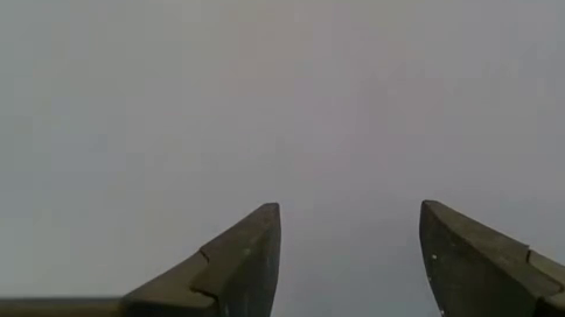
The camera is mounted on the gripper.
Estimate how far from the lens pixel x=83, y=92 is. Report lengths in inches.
It's 7.2 in away.
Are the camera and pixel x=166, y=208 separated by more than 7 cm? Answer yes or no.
yes
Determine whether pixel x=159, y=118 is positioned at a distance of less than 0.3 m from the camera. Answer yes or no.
yes
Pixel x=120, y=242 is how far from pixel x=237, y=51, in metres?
That's roughly 0.091 m.
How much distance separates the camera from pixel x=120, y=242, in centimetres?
Approximately 15.0 cm.
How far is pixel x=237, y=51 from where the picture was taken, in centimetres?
The depth is 16.8 cm.
